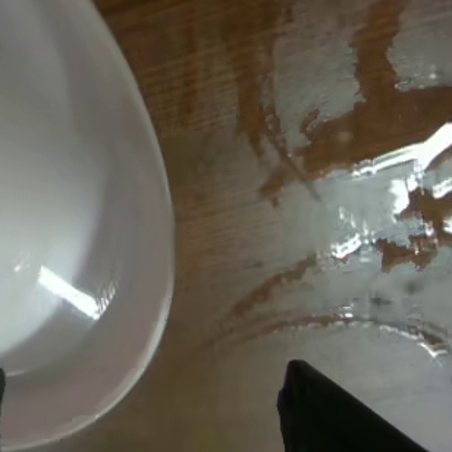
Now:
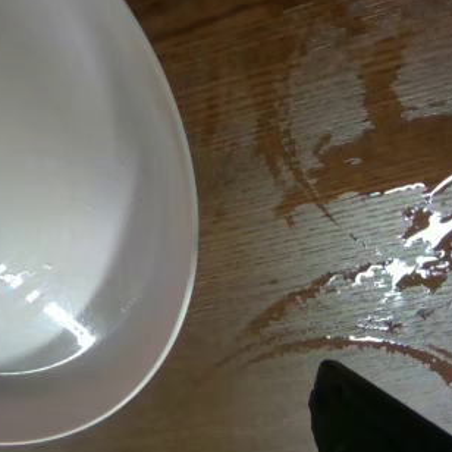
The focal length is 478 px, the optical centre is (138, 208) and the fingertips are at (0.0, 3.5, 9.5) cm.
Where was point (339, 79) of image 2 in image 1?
[329, 49]
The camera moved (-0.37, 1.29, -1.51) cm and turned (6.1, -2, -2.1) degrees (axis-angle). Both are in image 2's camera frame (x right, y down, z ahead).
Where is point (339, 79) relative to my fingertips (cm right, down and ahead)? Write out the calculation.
Same point in image 1: (329, 49)
Lens distortion: small
Without the rotation = (329, 49) rotated by (-6.1, 2, 2.1) degrees = (348, 109)
Parallax in y = 109 - 79 = 30 px
Pixels from centre = 109 - 208 = -99 px
Depth = (focal length * move down - pixels from centre * move ahead) / parallax = (478 * 1.29 - (-99) * (-1.51)) / 30 = (616.62 - 149.49) / 30 = 467.13 / 30 = 15.6 cm
Right of the camera = (x - centre x) * depth / focal length = (339 - 138) * 15.6 / 478 = 6.6 cm
Down from the camera = (y - centre y) * depth / focal length = (79 - 208) * 15.6 / 478 = -4.2 cm
Offset = (right, down, depth) - fingertips = (6.6, -4.2, 15.6) - (0.0, 3.5, 9.5) = (6.6, -7.7, 6.1) cm
If I closed now, would that point be between the fingertips? no
